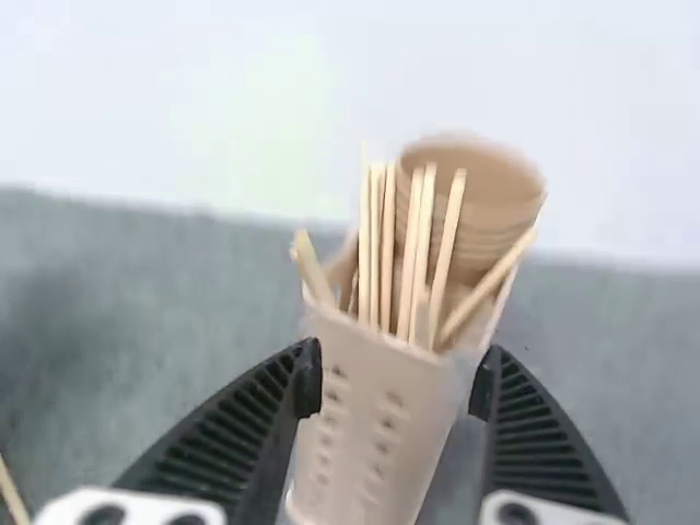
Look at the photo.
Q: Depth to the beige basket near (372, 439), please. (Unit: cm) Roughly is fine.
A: It's about 22 cm away.
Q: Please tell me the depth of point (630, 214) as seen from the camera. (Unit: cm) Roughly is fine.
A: The depth is 52 cm.
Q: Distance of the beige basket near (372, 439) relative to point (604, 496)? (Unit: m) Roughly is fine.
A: I'd say 0.15 m.
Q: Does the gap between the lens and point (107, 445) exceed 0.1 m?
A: Yes
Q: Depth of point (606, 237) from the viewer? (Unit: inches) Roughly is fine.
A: Close to 21 in.
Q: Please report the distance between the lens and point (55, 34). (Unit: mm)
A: About 422 mm from the camera.
